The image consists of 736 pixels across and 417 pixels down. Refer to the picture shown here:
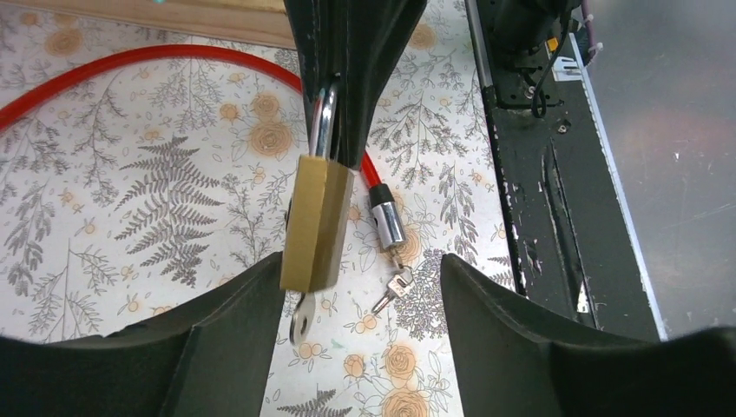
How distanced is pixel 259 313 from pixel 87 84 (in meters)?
0.428

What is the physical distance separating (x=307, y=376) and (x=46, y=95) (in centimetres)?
39.4

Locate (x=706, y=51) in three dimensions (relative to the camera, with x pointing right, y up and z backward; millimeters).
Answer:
(427, 203, -469)

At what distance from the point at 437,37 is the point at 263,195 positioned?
0.926ft

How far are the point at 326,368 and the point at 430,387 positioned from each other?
91mm

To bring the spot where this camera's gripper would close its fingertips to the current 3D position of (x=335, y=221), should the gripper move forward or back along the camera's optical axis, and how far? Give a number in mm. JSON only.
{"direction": "back", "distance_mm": 32}

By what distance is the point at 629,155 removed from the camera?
1.340 feet

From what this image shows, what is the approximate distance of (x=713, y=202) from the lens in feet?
1.295

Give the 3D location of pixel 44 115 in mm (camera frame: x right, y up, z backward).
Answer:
(-336, 100, -382)

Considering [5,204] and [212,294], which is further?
[5,204]

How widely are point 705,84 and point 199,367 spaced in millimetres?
610

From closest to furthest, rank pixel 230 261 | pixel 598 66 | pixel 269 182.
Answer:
pixel 230 261 → pixel 269 182 → pixel 598 66

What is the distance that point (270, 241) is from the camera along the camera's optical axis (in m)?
0.352

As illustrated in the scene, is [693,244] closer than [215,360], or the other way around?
[215,360]

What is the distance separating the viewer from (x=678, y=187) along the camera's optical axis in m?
0.399

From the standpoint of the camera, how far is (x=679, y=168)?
1.335 feet

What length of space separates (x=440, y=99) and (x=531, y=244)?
0.609 feet

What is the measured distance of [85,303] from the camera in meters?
0.323

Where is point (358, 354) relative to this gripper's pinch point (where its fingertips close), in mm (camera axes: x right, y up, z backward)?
(-7, -105, -175)

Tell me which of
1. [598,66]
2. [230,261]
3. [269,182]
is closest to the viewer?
[230,261]

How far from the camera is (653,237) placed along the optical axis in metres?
0.376

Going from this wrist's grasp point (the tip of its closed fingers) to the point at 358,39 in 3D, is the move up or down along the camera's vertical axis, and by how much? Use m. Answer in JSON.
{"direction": "up", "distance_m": 0.071}

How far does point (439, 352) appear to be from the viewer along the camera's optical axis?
12.94 inches

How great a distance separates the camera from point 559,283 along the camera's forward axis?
0.356m

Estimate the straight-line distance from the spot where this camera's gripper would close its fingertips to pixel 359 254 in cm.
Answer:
20.6

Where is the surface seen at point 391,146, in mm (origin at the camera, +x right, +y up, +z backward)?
(22, 70, -396)
